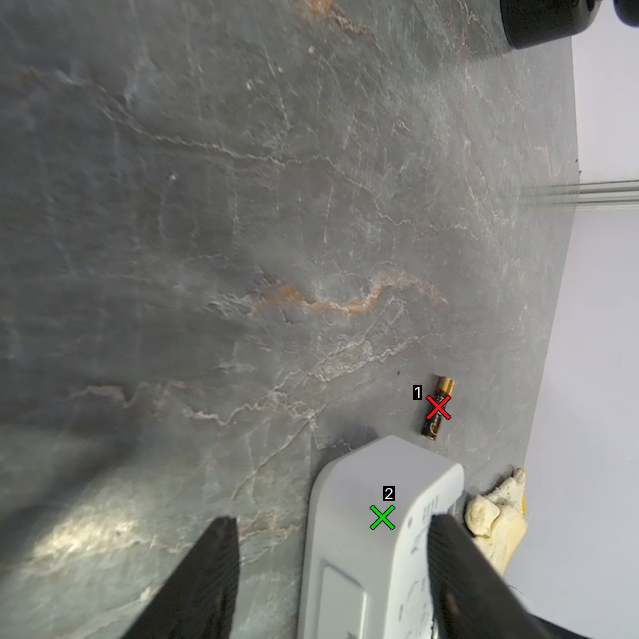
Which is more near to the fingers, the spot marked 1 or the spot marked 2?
the spot marked 2

